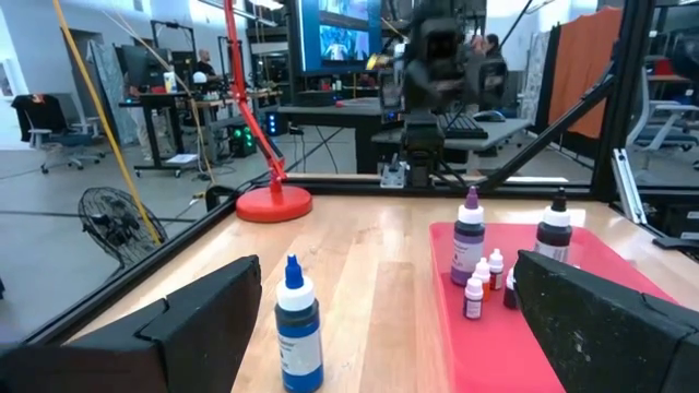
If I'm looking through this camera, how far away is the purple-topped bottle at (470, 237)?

Approximately 40.4 cm.

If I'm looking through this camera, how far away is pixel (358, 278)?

Approximately 45.9 cm.

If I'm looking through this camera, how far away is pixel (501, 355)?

Approximately 32.9 cm.

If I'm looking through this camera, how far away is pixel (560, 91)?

Approximately 364.4 cm.

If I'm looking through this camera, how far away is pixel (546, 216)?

Approximately 40.9 cm.

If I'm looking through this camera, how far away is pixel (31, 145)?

Approximately 390.2 cm.

